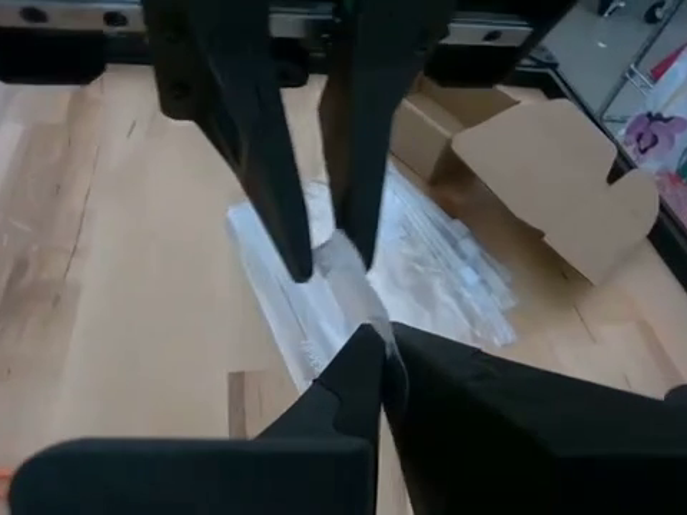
Which is the more faraway one, the surface at (42, 428) or the surface at (189, 169)? Tell me briefly.
The surface at (189, 169) is further away.

Estimate the camera's range to the surface at (19, 295). In millimeters, please. No need to be exact. Tell me briefly.
Maybe 277 mm.

I want the one farther from the camera, the surface at (33, 92) or the surface at (255, 225). Tell me briefly.
Probably the surface at (33, 92).

which one is more distant the surface at (435, 200) or the surface at (212, 292)
Tell me briefly.
The surface at (435, 200), it's more distant.

What is the Euclidean distance between the surface at (189, 169) and the surface at (212, 292) (millimeters)? No need to be exact. Tell me briefly.
It comes to 121 mm.

dist the surface at (42, 428) to the surface at (33, 92) (millimeters)? No need to be exact. Tell me briefly.
Best guess: 305 mm.

